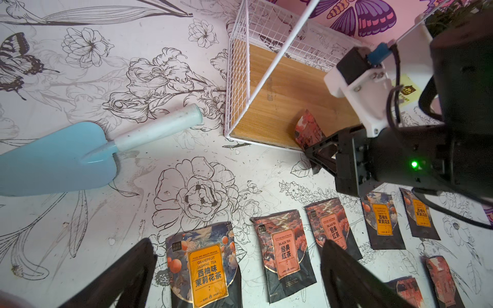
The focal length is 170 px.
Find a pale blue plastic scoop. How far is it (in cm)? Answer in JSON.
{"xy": [58, 157], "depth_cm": 17.6}
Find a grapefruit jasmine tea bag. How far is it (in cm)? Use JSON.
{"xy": [207, 269], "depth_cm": 18.7}
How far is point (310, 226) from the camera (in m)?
0.258
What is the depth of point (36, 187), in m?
0.160
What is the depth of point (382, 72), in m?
0.167
